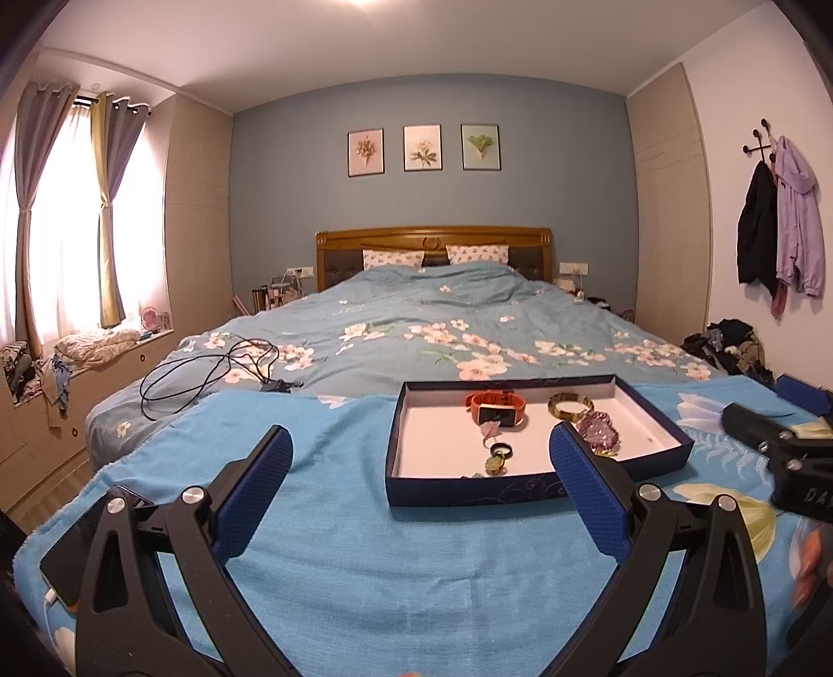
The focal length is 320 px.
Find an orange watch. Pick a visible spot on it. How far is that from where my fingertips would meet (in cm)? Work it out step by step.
Where the fingertips would meet: pixel (419, 419), depth ≈ 13.1 cm
Orange watch: pixel (507, 410), depth ≈ 34.0 cm
Ahead = object depth - fingertip depth = 34.0 - 13.1 = 20.9 cm
Right of the fingertips ≈ 9.7 cm
Down from the fingertips ≈ 4.7 cm
Straight-line distance = √(ahead² + right² + down²) = √(20.9² + 9.7² + 4.7²) = 23.5 cm
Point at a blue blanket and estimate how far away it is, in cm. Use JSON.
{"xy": [357, 586], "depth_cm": 15.5}
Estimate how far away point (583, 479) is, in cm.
8.1
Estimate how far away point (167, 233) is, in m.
1.73
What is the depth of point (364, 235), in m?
2.35
